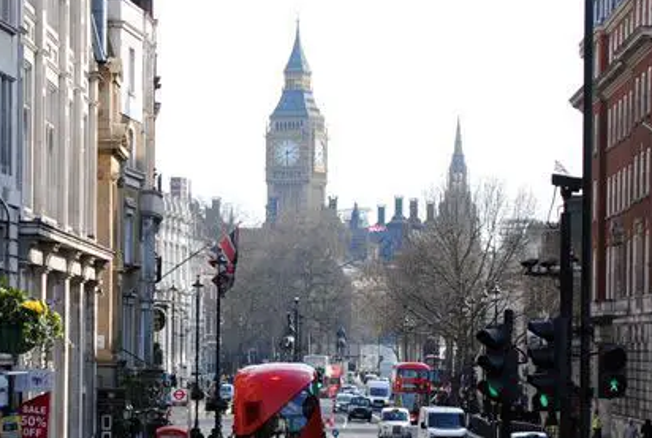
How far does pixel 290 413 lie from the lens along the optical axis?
186ft

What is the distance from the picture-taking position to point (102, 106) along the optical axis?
7702cm

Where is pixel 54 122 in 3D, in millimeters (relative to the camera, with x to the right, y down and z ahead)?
(-7417, -2640, 62152)

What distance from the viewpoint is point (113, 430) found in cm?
7217

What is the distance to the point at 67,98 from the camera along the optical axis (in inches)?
2511

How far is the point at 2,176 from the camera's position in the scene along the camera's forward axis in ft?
174

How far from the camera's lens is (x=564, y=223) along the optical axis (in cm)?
3659

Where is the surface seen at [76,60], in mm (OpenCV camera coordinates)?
(-7250, -4604, 66231)

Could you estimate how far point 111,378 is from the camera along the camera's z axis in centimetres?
7466

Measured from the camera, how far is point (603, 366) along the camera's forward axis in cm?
2838

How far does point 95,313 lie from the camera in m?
71.8

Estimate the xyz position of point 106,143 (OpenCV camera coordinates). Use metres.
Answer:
(-7.25, -2.52, 75.29)
